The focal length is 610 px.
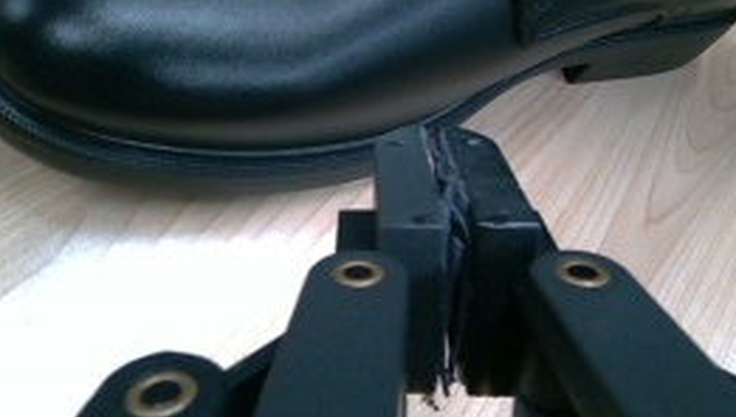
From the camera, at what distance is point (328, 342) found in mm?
63

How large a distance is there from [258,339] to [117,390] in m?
0.108

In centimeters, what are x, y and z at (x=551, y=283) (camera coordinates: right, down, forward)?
(2.1, 0.9, 7.1)

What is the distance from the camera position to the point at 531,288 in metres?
0.073

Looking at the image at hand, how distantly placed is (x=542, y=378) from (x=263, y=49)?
0.103 meters

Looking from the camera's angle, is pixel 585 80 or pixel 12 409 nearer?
pixel 12 409

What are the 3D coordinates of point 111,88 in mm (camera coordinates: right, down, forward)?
(-60, -28, 142)

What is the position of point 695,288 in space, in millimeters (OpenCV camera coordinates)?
(115, 28, 216)

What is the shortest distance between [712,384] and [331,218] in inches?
5.43

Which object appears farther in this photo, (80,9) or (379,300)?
(80,9)

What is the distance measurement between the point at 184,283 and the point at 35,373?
40mm

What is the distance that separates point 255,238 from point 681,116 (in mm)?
183

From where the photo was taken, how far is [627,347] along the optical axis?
0.061 meters

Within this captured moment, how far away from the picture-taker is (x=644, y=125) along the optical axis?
241 mm

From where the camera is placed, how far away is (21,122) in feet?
0.484

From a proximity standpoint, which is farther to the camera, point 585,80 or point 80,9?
point 585,80

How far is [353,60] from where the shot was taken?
6.01 inches

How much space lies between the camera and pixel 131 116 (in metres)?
0.146

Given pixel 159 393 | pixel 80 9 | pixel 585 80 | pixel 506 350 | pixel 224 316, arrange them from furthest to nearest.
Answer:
1. pixel 585 80
2. pixel 224 316
3. pixel 80 9
4. pixel 506 350
5. pixel 159 393

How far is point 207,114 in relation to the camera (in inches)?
5.82

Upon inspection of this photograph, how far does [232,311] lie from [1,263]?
0.059m

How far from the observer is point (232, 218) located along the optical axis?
178 mm

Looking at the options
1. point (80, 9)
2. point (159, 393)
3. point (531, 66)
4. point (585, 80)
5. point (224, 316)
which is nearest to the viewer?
point (159, 393)
